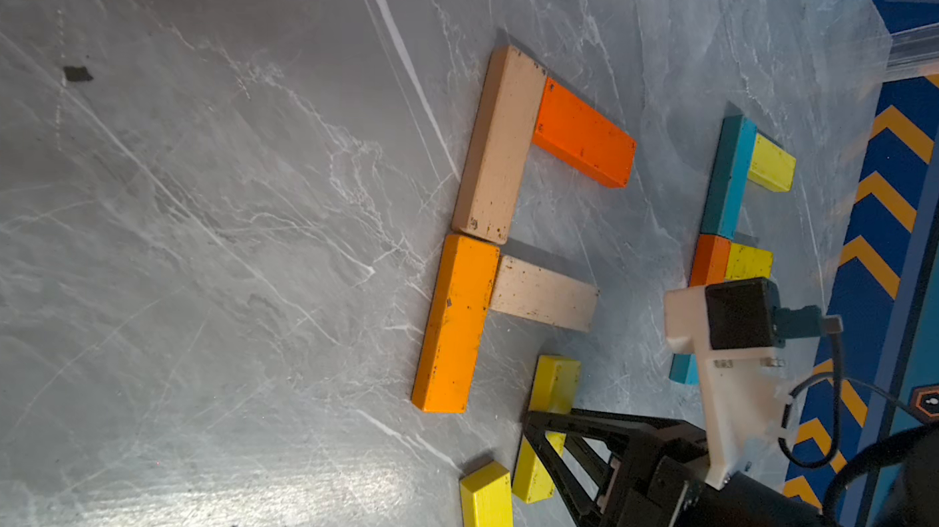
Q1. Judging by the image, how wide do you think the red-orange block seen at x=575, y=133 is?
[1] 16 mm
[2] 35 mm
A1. 2

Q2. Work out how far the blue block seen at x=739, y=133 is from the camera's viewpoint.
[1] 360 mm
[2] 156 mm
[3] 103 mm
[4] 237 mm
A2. 1

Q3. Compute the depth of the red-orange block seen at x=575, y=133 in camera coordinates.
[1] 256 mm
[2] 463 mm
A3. 1

